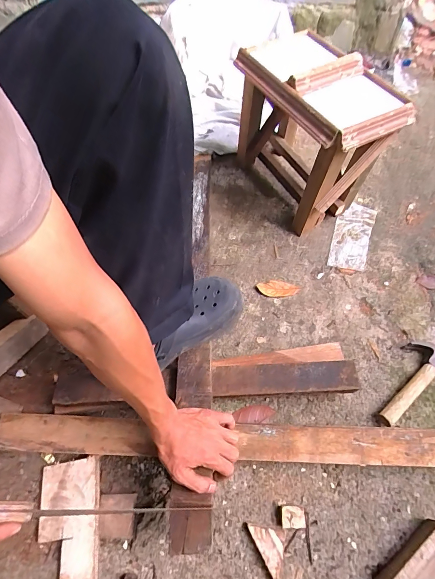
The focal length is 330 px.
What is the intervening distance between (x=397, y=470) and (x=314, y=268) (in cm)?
45.9

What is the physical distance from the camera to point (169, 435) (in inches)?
18.53

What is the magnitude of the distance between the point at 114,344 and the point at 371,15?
1862 mm

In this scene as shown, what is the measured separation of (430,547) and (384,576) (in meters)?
0.086

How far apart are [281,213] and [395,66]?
3.515 feet

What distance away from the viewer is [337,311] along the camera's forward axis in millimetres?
762

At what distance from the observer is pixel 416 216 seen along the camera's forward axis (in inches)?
37.00

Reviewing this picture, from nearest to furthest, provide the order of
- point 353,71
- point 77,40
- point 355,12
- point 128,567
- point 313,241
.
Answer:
point 77,40
point 128,567
point 353,71
point 313,241
point 355,12

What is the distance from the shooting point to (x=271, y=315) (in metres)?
0.755

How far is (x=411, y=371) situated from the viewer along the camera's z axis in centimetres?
69.5

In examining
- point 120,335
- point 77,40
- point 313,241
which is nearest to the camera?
point 77,40

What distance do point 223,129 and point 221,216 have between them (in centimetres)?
34.1

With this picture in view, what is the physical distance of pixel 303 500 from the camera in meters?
0.573

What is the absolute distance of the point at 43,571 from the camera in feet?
1.705

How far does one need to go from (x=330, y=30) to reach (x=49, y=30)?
1680 mm

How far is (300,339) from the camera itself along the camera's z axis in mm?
726

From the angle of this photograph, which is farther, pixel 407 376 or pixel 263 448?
pixel 407 376

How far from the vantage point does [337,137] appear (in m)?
0.620

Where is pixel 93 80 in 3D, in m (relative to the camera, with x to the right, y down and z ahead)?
(-0.092, -0.156, 0.244)

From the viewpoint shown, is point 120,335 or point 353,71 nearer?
point 120,335

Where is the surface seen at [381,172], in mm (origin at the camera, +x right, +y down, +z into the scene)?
(524, -376, 1043)

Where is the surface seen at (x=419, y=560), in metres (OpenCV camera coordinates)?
(0.311, 0.418, 0.503)

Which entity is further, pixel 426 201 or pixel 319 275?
pixel 426 201
